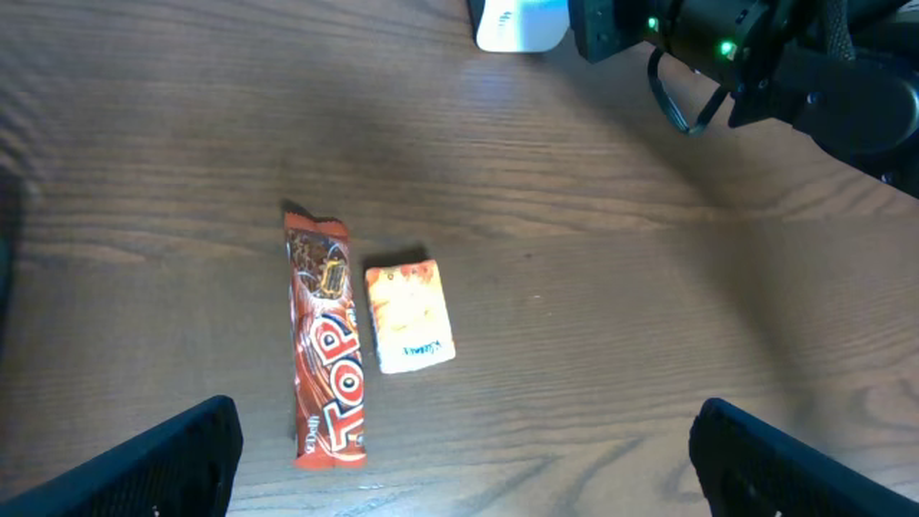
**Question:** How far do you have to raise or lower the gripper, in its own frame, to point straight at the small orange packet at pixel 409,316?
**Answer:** down by 11.1 cm

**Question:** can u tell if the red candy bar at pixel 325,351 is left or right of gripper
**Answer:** left

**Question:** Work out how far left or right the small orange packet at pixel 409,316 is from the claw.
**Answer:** left by 3.8 cm

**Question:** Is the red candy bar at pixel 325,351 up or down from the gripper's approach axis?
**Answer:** down

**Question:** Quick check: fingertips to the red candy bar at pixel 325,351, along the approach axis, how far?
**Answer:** about 18.9 cm

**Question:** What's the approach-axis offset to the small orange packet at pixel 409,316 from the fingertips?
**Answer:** about 21.1 cm

